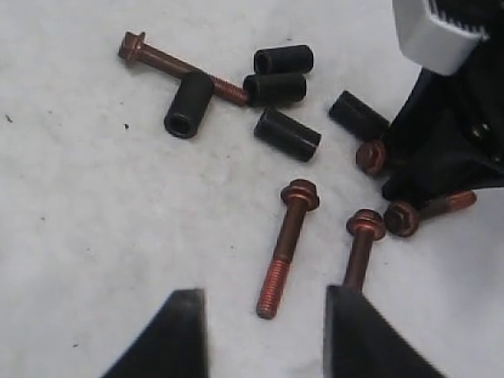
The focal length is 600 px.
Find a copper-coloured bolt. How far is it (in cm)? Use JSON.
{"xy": [372, 154], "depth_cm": 33.5}
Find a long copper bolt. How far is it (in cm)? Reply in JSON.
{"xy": [301, 198], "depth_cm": 29.9}
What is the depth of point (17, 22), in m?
0.301
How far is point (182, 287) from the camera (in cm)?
26.3
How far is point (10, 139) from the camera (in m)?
0.264
